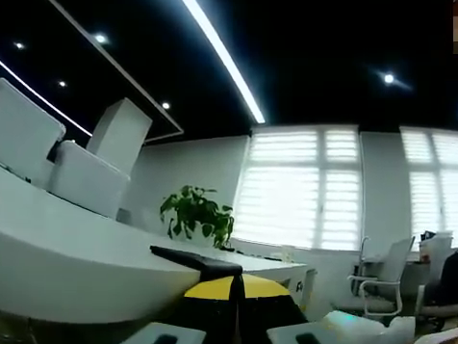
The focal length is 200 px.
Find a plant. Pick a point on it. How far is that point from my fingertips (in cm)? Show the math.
Where the fingertips would meet: pixel (233, 255), depth ~ 12.4 cm
Plant: pixel (195, 211), depth ~ 101.5 cm
Ahead = object depth - fingertip depth = 101.5 - 12.4 = 89.1 cm
Right of the fingertips ~ -21.0 cm
Down from the fingertips ~ 12.6 cm
Straight-line distance = sqrt(ahead**2 + right**2 + down**2) = sqrt(89.1**2 + (-21.0)**2 + 12.6**2) = 92.4 cm
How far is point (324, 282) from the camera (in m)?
1.893
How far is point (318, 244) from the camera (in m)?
2.127
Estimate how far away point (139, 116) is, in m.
3.065
